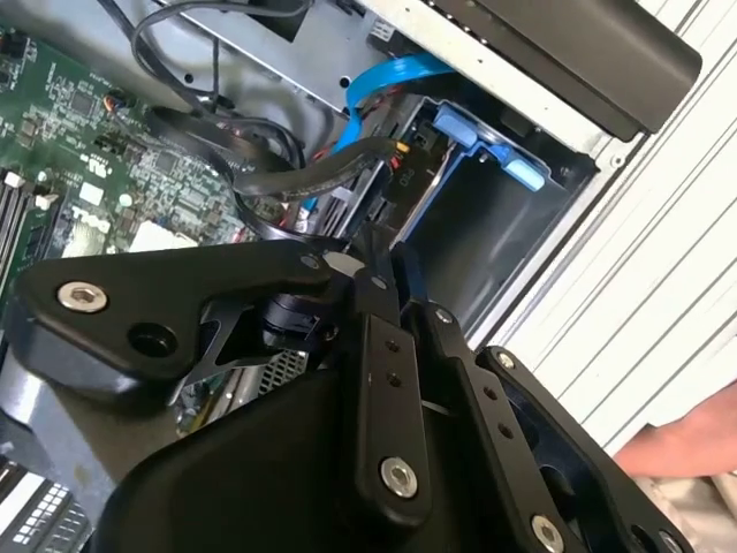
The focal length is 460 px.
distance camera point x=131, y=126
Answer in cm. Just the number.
29.7
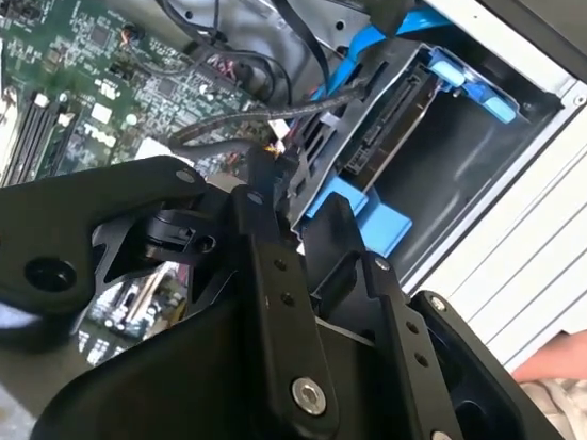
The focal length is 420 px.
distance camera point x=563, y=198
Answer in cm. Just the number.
38.5
